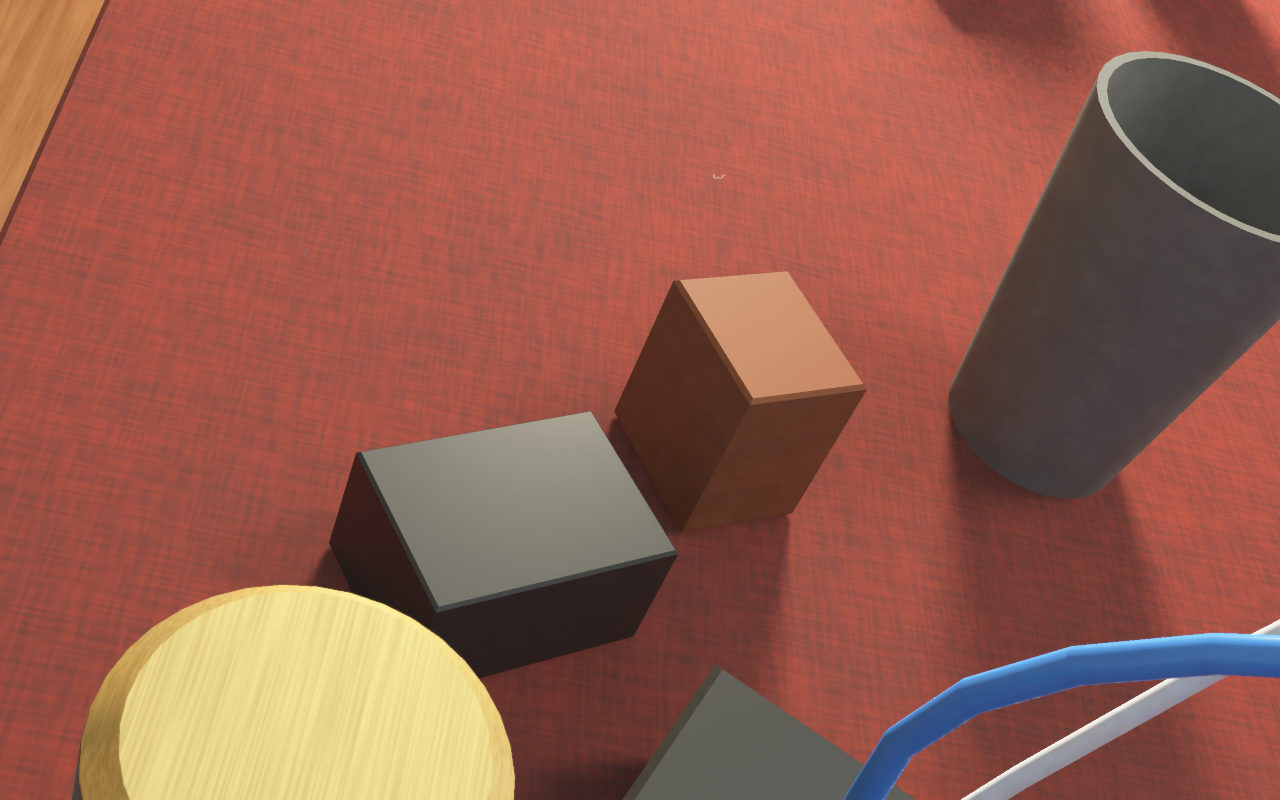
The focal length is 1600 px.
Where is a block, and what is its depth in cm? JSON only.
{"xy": [736, 399], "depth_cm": 39.5}
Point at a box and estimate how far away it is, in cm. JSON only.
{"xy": [505, 540], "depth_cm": 35.8}
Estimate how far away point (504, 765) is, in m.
0.204
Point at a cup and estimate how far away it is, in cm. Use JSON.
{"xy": [1128, 276], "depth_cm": 42.1}
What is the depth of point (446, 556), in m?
0.349
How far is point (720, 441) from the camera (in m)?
0.403
